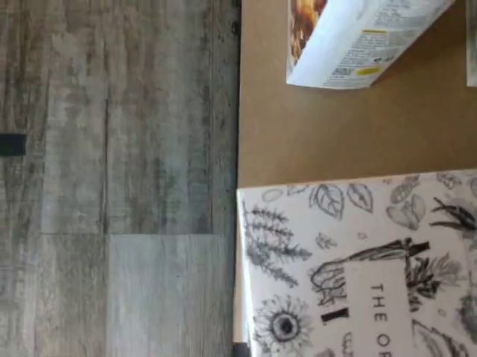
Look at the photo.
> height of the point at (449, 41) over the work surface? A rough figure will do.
0 centimeters
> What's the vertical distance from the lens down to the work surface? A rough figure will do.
30 centimeters
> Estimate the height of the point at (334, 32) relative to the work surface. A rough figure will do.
9 centimeters
